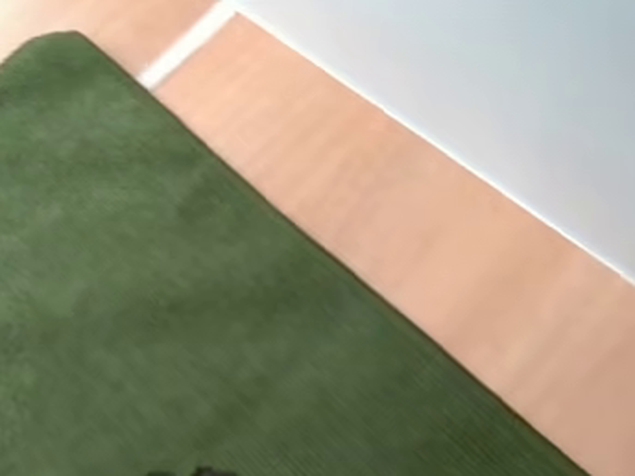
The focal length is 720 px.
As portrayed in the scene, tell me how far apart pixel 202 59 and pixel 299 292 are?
0.136 m

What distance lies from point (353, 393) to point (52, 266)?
14.2cm

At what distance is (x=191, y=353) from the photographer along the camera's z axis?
0.266 metres

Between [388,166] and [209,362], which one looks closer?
[209,362]

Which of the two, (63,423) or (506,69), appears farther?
(63,423)

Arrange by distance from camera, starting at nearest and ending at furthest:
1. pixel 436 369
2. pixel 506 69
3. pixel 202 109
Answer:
pixel 506 69 < pixel 436 369 < pixel 202 109

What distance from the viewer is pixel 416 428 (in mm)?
236

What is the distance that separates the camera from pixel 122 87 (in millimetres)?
339

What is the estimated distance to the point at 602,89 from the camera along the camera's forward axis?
0.187 m

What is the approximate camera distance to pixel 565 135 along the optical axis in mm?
216

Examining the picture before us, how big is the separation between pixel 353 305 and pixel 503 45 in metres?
0.103

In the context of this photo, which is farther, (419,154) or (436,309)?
(419,154)

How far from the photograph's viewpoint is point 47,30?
37.5 cm

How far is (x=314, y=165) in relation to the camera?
30.1cm

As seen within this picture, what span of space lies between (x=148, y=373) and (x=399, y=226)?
0.366 ft

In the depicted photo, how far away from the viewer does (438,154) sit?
0.292 meters

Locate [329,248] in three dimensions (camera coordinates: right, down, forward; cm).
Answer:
(0.4, 0.4, 28.1)

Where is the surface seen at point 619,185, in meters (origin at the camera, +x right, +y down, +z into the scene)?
(0.087, -0.015, 0.214)

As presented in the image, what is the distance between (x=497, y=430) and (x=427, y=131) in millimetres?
123

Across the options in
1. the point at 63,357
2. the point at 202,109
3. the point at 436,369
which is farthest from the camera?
the point at 202,109

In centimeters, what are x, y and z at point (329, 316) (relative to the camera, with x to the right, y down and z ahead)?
(0.4, 2.9, 26.2)

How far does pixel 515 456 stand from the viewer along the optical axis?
0.741 feet

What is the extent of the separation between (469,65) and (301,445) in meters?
0.135
